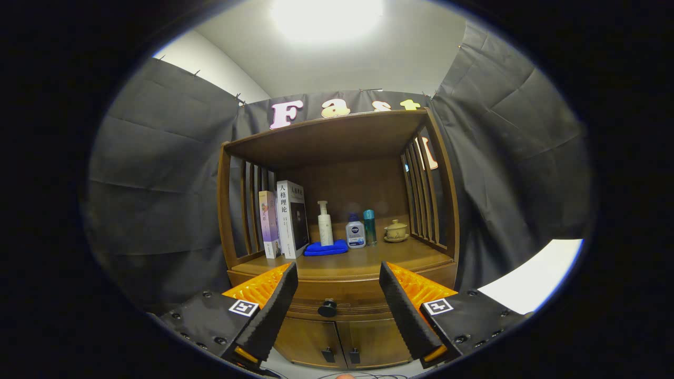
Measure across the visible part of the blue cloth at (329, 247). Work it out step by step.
Actual span ≈ 12.7 cm
Opposite edges: (305, 250), (347, 245)
Span in the image = sqrt((347 - 305)^2 + (250 - 245)^2) = 42 px
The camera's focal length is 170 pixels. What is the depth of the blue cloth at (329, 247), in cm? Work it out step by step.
Distance from the camera = focal length * actual span / span in the image = 170 * 12.7 / 42 = 51.4 cm
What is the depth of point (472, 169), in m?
0.897
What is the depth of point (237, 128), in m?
1.095
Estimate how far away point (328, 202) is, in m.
0.670
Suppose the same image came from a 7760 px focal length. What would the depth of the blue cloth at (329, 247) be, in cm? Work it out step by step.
Distance from the camera = focal length * actual span / span in the image = 7760 * 12.7 / 42 = 2346.5 cm
